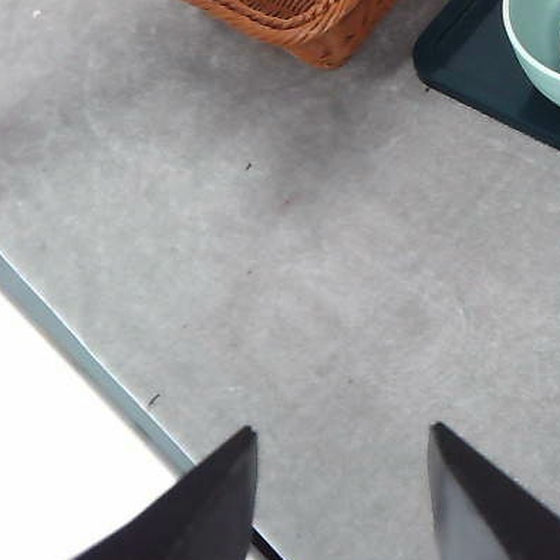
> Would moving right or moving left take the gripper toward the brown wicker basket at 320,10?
left
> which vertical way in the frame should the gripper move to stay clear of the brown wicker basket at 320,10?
down
